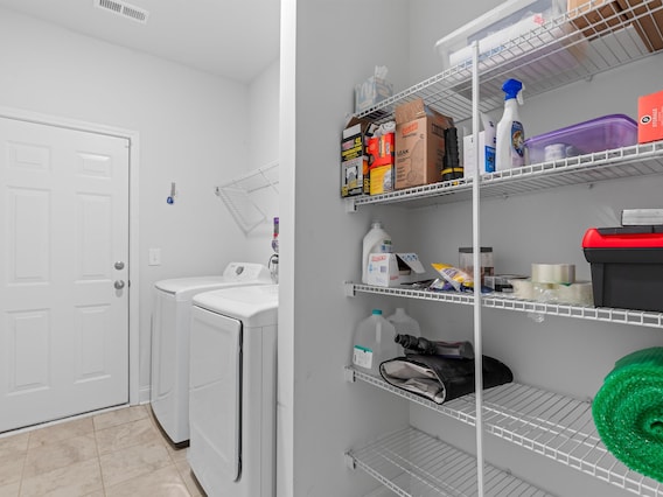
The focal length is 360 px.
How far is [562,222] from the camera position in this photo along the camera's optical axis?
1.26 m

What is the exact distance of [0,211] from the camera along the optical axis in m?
2.26

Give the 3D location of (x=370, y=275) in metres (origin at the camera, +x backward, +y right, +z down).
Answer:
(-1.41, 0.15, 0.11)

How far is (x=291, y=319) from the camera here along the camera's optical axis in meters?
1.35

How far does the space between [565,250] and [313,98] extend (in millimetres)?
1042

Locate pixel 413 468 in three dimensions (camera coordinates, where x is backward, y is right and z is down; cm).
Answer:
(-153, 34, 92)

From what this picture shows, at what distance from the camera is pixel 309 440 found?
1.37 meters

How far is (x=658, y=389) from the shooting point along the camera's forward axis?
0.79 metres

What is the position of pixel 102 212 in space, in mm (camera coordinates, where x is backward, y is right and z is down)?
(-2621, -1711, -265)

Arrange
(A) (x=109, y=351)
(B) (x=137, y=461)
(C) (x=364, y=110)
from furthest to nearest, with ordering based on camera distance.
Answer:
(A) (x=109, y=351) > (B) (x=137, y=461) > (C) (x=364, y=110)

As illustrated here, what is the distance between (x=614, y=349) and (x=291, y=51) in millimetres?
1479

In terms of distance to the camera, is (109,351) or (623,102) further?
(109,351)

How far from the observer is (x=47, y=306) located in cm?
241

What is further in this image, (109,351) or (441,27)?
(109,351)

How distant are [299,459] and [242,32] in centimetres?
270

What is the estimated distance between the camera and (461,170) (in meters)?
1.20

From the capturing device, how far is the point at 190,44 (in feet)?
8.94

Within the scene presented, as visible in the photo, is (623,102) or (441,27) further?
(441,27)

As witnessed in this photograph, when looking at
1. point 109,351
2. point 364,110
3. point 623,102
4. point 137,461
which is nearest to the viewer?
point 623,102

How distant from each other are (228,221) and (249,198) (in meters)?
0.28

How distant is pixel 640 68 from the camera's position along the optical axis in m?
1.11

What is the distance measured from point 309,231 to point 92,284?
81.9 inches

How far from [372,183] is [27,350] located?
2.58 m
